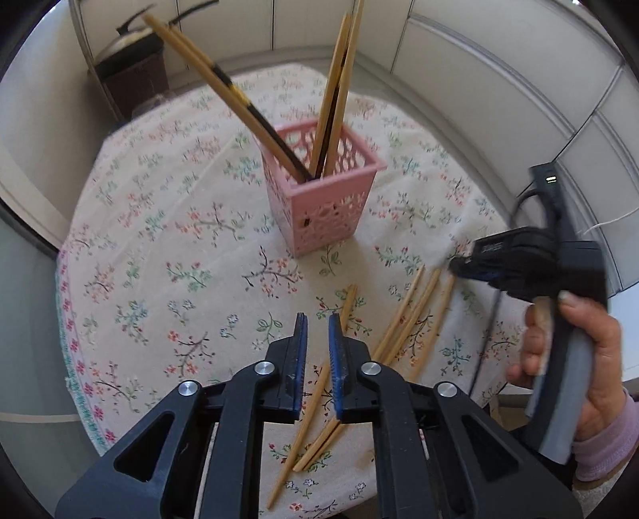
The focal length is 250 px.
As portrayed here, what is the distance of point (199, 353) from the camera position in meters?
0.194

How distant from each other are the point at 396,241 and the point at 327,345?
0.132 meters

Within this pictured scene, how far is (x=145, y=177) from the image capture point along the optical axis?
262 millimetres

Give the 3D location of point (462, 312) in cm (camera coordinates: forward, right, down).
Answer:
(23.4, 15.6, 5.6)

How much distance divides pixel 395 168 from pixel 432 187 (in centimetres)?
5.6

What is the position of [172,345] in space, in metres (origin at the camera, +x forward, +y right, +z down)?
(0.193, -0.139, 0.080)

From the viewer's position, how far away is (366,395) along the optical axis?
0.225 feet

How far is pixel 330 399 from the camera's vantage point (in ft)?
0.629

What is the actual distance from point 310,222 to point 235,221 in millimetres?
102

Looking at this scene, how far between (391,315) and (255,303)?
5.08 inches

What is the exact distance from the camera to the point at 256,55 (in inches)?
33.09

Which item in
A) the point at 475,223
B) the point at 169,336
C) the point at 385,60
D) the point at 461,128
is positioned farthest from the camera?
the point at 385,60

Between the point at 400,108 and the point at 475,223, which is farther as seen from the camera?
the point at 400,108

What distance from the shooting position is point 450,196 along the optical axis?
29.7cm

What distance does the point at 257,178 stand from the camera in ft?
0.908

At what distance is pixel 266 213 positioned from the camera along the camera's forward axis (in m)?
0.259

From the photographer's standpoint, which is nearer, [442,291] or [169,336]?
[169,336]

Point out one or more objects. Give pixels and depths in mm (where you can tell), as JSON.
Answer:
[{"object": "dark stand", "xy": [138, 85]}, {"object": "pink perforated basket", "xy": [319, 208], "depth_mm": 180}]
